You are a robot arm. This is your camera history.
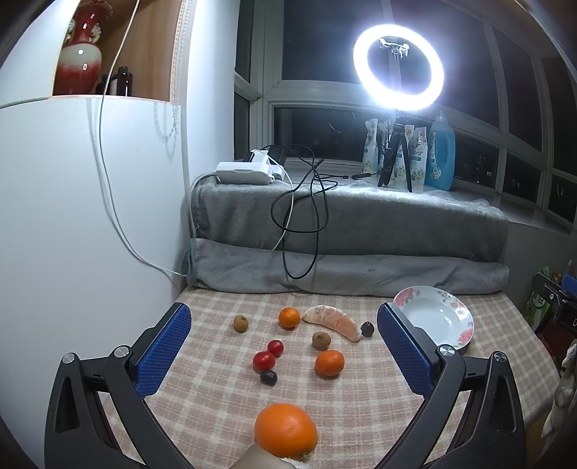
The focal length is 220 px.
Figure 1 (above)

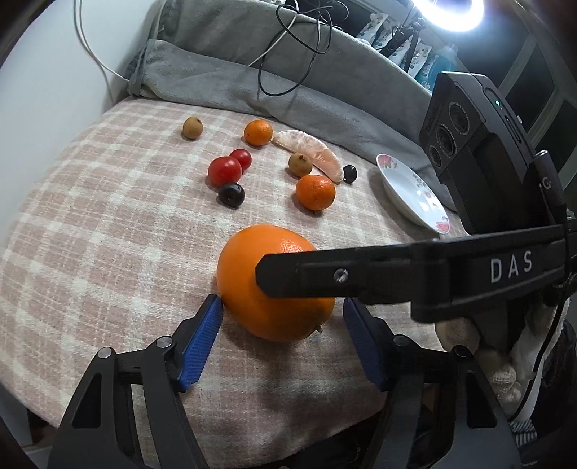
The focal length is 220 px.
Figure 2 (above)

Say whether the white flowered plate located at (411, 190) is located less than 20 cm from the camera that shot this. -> nope
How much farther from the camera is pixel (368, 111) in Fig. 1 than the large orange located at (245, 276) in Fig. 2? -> 86.9 cm
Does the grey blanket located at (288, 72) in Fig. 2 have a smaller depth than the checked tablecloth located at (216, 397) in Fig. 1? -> nope
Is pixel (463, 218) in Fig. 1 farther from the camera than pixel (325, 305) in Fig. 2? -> yep
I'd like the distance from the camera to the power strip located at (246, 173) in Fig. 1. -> about 46.1 cm
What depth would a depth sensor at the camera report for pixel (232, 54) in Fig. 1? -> about 54.6 cm
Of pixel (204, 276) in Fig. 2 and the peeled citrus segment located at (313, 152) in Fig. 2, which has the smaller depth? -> pixel (204, 276) in Fig. 2
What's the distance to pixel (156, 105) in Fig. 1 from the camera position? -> about 30.5 cm
